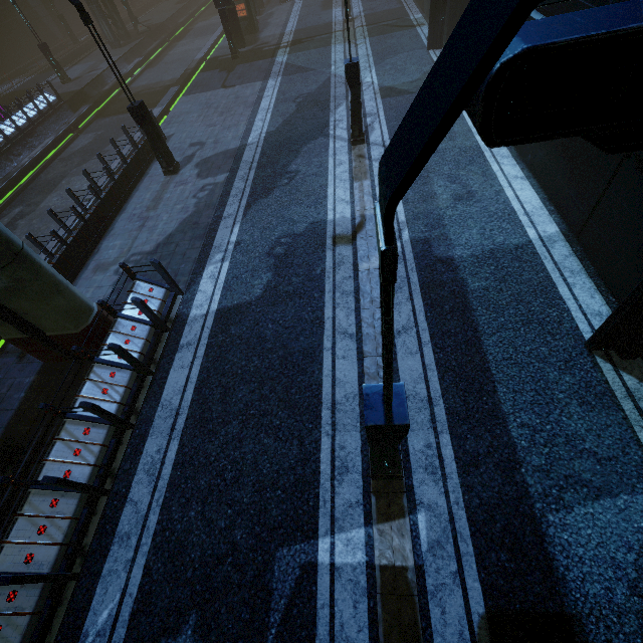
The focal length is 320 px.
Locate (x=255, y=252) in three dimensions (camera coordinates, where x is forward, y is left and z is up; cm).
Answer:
(927, 190, 198)

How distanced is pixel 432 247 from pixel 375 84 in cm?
1144

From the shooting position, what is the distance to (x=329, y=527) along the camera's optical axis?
5.01m

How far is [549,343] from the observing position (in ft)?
20.3

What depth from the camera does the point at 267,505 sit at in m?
5.34

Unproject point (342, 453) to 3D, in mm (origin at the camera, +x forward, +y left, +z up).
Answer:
(5625, -360, -2312)

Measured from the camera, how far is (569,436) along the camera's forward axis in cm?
520

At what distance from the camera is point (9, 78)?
28.5m

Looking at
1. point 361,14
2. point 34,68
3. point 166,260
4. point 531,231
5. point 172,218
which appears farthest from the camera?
point 34,68

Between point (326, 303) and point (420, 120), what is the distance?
6493 mm

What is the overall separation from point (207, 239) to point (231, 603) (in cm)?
884

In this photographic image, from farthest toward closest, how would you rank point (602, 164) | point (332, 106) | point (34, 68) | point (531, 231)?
point (34, 68) > point (332, 106) > point (531, 231) > point (602, 164)

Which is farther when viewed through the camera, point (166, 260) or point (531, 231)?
point (166, 260)

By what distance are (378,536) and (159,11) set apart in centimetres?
5899

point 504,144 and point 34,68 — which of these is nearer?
point 504,144

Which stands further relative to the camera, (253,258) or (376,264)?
(253,258)

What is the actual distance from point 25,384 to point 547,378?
11421mm

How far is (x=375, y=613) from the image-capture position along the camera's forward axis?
436cm

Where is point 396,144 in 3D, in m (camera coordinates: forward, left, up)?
(1.38, -0.32, 0.76)

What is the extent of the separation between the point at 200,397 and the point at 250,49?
2588 centimetres

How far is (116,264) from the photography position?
10062 millimetres

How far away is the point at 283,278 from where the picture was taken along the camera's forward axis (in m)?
8.44

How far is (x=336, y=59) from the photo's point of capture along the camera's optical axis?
18.1m
